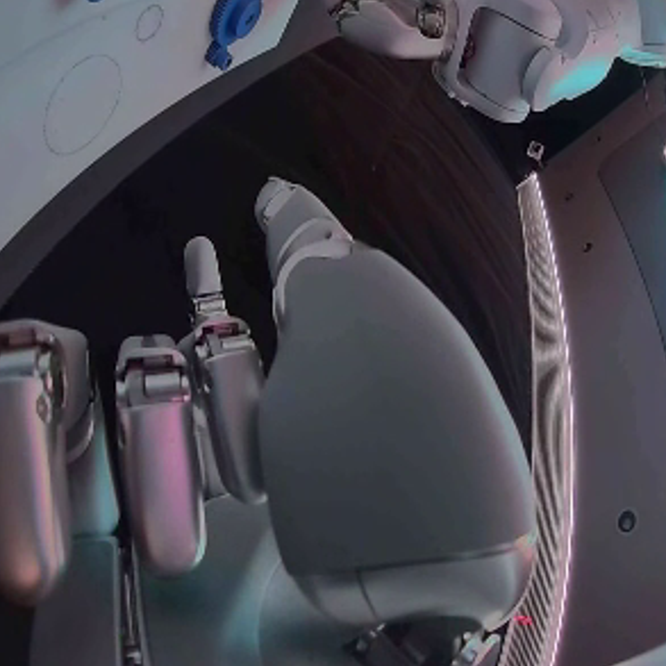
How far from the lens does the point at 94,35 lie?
0.10 meters

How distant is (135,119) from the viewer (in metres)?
0.20

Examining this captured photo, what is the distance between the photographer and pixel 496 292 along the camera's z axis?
153.2cm

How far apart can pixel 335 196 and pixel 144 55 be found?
2.580 ft

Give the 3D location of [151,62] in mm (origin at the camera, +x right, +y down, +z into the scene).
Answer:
(-131, -162, 166)

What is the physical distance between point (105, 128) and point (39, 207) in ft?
0.23

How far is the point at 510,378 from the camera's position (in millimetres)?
1424

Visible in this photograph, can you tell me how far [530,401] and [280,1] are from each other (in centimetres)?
179.1

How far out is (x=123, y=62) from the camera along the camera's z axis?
140 mm

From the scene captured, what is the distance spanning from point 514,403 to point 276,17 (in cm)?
158.1

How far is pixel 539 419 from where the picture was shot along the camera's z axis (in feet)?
4.67

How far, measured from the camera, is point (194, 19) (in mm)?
173

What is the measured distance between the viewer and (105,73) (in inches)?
5.17

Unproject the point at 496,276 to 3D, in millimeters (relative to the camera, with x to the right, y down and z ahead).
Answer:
(913, -237, 1583)

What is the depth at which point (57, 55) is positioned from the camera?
0.290ft

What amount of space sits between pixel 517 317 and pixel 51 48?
1980 mm

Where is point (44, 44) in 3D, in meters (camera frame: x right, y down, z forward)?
(-0.134, -0.111, 0.076)
